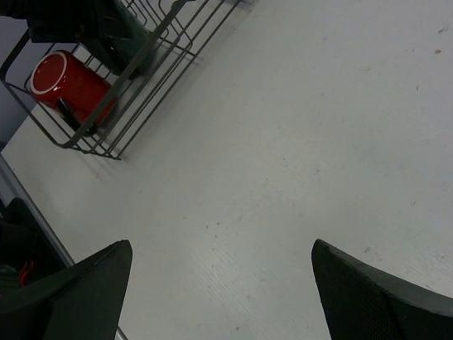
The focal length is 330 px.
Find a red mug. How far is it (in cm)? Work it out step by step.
Position in the image: (67, 86)
Opposite edges: (49, 107), (83, 64)
Size in pixels = √((83 - 49)² + (107 - 64)²) = 55 px
Physical size ≈ 7.7 cm
Depth = focal length · physical size / size in pixels = 330 · 7.7 / 55 = 46.2 cm
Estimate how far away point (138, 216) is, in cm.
45.7
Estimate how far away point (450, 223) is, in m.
0.303
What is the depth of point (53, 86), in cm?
44.0
